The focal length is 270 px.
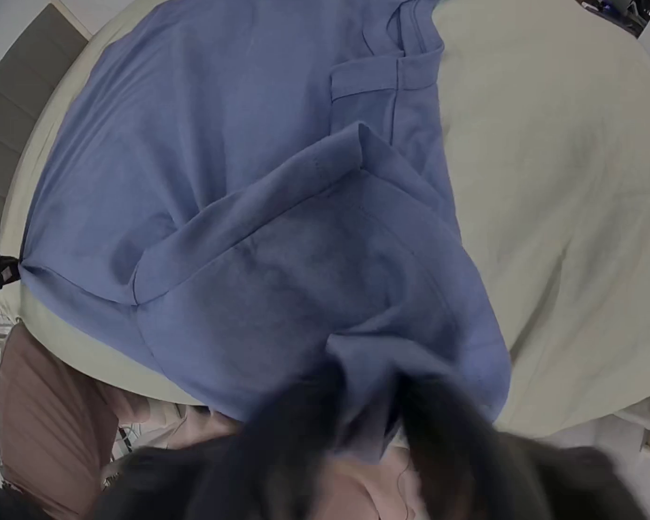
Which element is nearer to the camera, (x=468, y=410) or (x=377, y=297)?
(x=468, y=410)

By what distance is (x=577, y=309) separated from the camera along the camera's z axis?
0.301ft

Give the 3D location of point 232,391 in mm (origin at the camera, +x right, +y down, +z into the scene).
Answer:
(-47, 64, 117)

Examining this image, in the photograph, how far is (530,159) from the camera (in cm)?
11.0

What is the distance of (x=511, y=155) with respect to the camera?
0.372 feet

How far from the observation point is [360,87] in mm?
132

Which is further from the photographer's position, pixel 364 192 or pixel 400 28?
pixel 400 28

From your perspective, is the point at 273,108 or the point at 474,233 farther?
the point at 273,108

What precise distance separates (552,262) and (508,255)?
26 mm

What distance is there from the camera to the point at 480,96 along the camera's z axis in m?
0.124

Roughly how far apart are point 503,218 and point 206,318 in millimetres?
154

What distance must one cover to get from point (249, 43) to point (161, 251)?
16.4cm

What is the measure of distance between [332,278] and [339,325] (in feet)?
0.067

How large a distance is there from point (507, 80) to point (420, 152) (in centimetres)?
9.5

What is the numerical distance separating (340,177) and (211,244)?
7.2 centimetres

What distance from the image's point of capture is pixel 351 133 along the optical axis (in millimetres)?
119

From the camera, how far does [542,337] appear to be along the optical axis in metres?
0.096

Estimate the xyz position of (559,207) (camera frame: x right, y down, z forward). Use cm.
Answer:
(12.3, -2.8, 10.2)

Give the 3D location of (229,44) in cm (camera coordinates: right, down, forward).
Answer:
(-8.4, -17.0, 16.1)

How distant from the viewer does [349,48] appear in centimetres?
14.2

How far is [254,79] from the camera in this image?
0.150 m

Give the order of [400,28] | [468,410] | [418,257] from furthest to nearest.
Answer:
[400,28]
[418,257]
[468,410]

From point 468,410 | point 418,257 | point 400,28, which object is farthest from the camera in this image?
point 400,28
